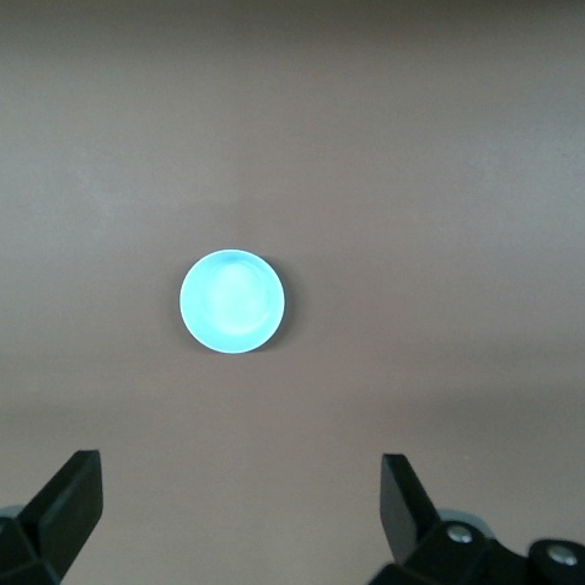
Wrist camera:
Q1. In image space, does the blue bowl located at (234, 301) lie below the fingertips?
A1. No.

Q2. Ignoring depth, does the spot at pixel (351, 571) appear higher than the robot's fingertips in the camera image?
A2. No.

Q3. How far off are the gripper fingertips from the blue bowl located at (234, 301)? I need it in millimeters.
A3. 424 millimeters in a straight line.

